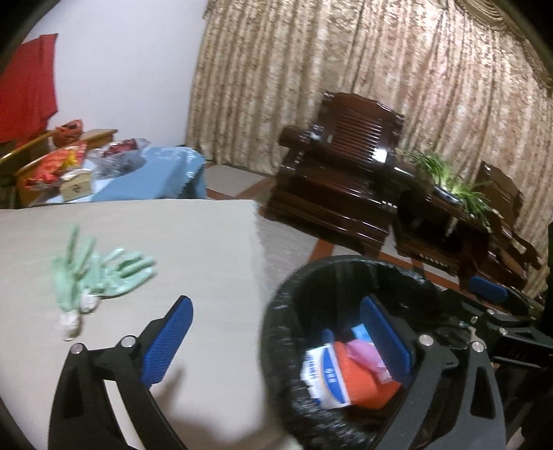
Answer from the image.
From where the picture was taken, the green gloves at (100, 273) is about 224 millimeters away.
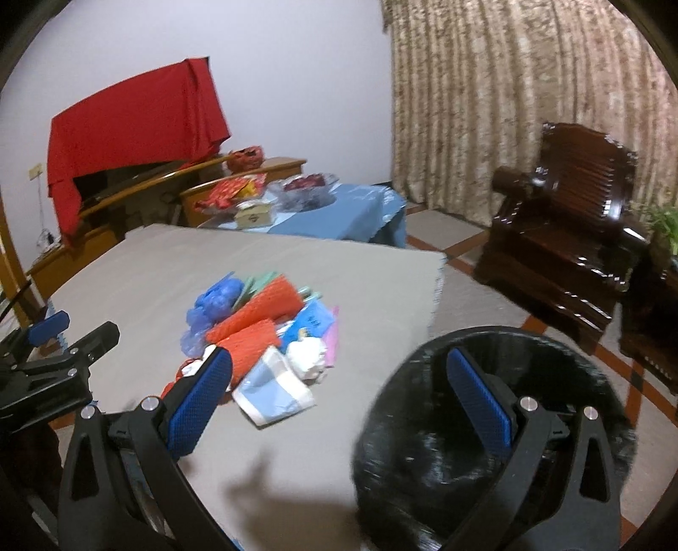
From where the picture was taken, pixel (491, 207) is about 1803 millimeters away.
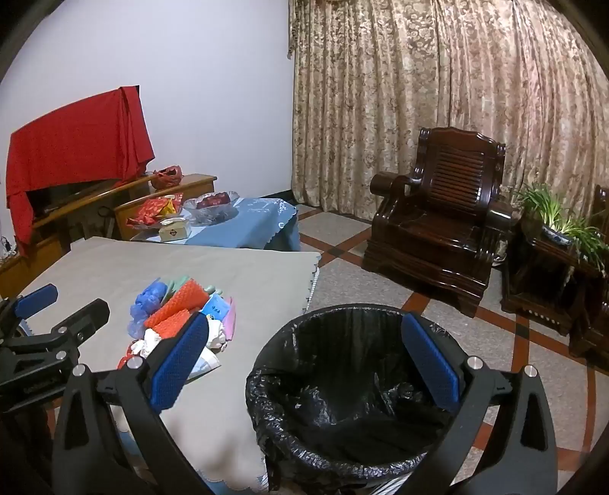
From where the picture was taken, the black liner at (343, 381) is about 416 millimeters away.
